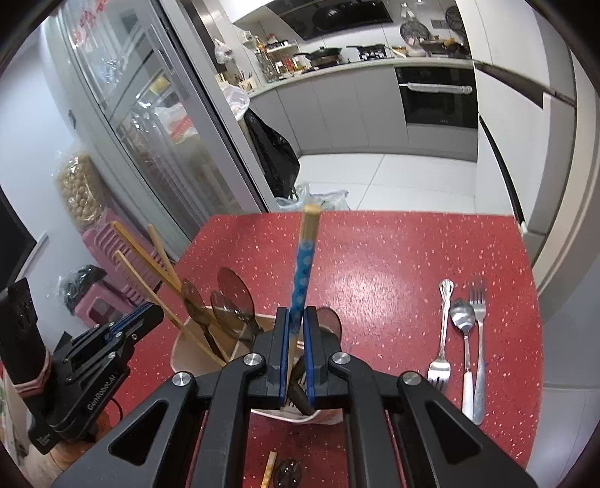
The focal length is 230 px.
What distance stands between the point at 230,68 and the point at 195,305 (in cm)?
234.2

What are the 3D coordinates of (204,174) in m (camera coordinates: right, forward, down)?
(-0.299, 0.697, -0.272)

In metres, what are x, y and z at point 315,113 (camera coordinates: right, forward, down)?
(0.176, 1.639, -1.180)

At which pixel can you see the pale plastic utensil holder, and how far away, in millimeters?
[187, 349], 202 millimeters

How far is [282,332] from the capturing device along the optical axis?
0.094 meters

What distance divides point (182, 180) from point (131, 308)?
43.00 inches

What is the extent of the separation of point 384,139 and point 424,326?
1.695m

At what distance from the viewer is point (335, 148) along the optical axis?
1.828 m

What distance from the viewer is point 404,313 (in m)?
0.269

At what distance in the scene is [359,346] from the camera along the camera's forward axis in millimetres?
263

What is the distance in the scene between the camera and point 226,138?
1.451 ft

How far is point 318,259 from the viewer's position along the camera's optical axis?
1.265 ft

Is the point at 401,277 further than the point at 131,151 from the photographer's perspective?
No

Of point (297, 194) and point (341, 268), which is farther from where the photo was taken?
point (297, 194)

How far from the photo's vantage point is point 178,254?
1166mm

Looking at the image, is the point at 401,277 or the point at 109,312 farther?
the point at 109,312

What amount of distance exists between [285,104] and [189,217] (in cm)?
138.7

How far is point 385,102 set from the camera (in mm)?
1266
